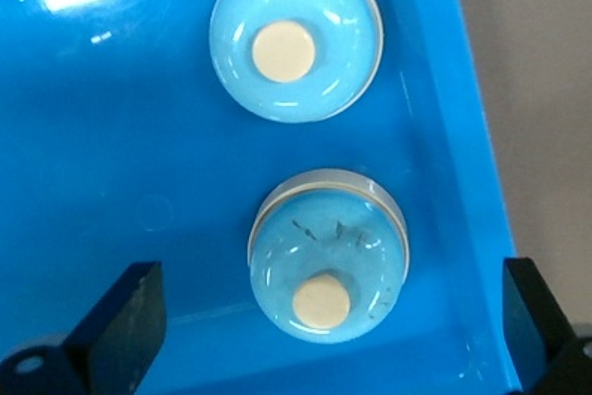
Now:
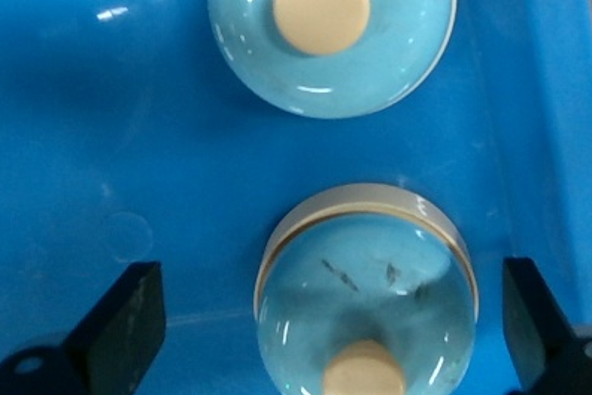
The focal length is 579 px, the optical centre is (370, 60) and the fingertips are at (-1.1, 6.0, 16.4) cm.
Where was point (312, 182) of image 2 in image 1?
[288, 168]
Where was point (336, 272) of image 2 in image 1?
[302, 229]
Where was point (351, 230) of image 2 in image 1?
[312, 200]
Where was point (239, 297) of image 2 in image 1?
[238, 252]
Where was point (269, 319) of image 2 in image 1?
[257, 267]
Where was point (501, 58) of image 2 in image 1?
[416, 75]
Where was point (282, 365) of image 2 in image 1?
[267, 298]
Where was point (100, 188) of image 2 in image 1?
[132, 178]
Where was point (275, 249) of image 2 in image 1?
[261, 216]
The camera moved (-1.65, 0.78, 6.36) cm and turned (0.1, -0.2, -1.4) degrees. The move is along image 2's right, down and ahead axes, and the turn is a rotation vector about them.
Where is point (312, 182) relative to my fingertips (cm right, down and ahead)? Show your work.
In image 1: (288, 168)
Lens distortion: small
With the camera's turn undone = (288, 168) rotated by (-0.1, 0.2, 1.4) degrees = (287, 167)
Disparity in x = 287 - 312 = -25 px
Pixels from centre = 287 - 370 = -83 px
Depth = (focal length · move right - pixels from centre · move ahead) / disparity = (579 · (-1.65) - (-83) · 6.36) / (-25) = (-955.35 - (-527.88)) / (-25) = -427.47 / (-25) = 17.1 cm
Right of the camera = (x - centre x) · depth / focal length = (312 - 370) · 17.1 / 579 = -1.7 cm
Down from the camera = (y - centre y) · depth / focal length = (182 - 60) · 17.1 / 579 = 3.6 cm
From the fingertips = (right, down, depth) - fingertips = (-1.7, 3.6, 17.1) - (-1.1, 6.0, 16.4) = (-0.6, -2.4, 0.7) cm
Between the fingers? no
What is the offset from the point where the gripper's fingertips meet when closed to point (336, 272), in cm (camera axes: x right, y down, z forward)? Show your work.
In image 1: (302, 229)
Lens distortion: small
With the camera's turn undone = (302, 229) rotated by (-0.1, 0.2, 1.4) degrees = (300, 228)
Disparity in y = 228 - 272 = -44 px
Pixels from centre = 228 - 60 = 168 px
Depth = (focal length · move down - pixels from centre · move ahead) / disparity = (579 · 0.78 - 168 · 6.36) / (-44) = (451.62 - 1068.48) / (-44) = -616.86 / (-44) = 14.0 cm
Right of the camera = (x - centre x) · depth / focal length = (336 - 370) · 14.0 / 579 = -0.8 cm
Down from the camera = (y - centre y) · depth / focal length = (272 - 60) · 14.0 / 579 = 5.1 cm
From the fingertips = (right, down, depth) - fingertips = (-0.8, 5.1, 14.0) - (-1.1, 6.0, 16.4) = (0.3, -0.9, -2.4) cm
Between the fingers? maybe
